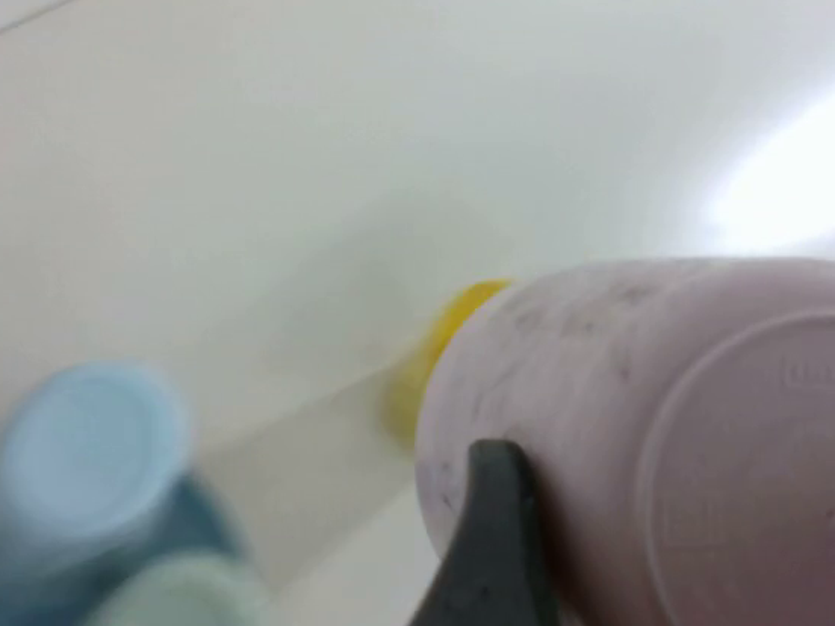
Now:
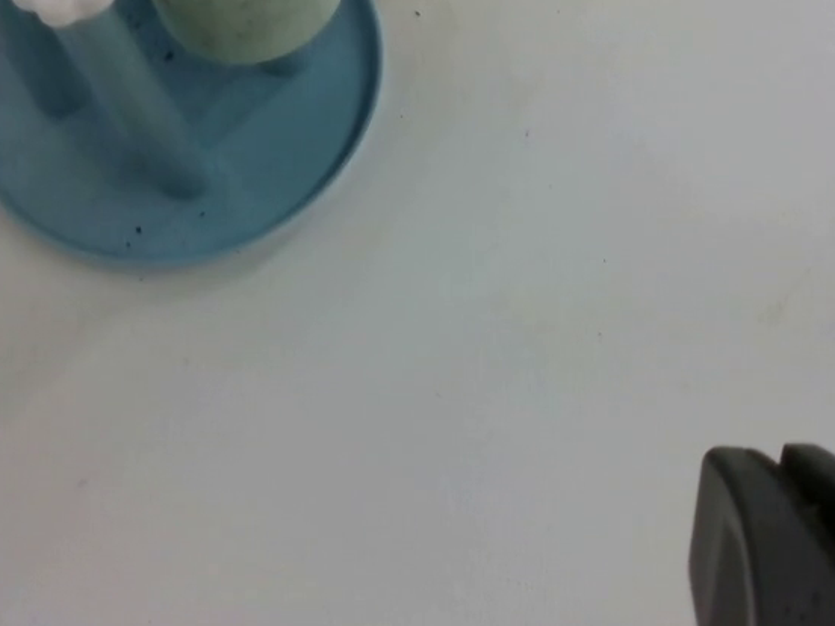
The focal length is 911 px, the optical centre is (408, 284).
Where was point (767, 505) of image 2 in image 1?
on the gripper
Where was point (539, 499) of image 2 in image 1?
out of view
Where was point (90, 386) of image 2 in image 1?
out of view
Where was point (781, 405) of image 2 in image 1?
out of view
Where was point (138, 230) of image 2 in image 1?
out of view
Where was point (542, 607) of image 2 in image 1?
out of view
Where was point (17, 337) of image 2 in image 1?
out of view
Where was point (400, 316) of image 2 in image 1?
out of view
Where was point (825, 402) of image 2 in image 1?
out of view
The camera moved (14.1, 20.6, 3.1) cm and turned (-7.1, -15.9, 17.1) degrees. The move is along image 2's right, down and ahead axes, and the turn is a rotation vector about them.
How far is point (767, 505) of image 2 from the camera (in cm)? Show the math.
In image 1: it moves with the camera, so can't triangulate
Estimated depth ≈ 9.3 cm
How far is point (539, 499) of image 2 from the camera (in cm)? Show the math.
In image 1: out of view, so can't triangulate
Estimated depth ≈ 34.8 cm
